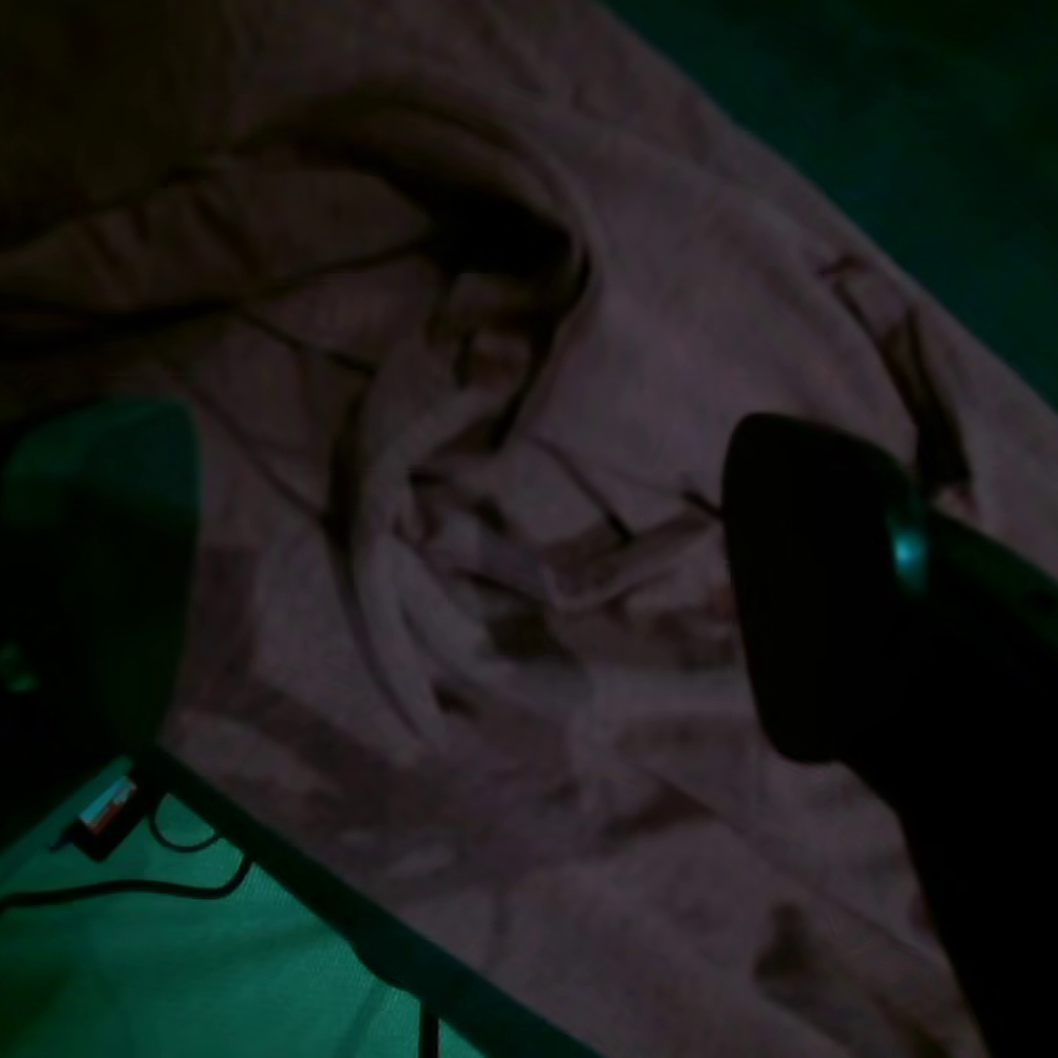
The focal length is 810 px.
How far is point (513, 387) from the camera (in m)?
0.201
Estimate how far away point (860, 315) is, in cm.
20.5
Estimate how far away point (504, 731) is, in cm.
20.6
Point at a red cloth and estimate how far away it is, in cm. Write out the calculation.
Location: (394, 225)
Edge pixels: (213, 783), (741, 130)
Apparent span = √((741 − 213)² + (783 − 130)²) = 840 px
True span ≈ 21.5 cm
Depth = focal length × true span ÷ apparent span = 810 × 21.5 ÷ 840 = 20.7 cm
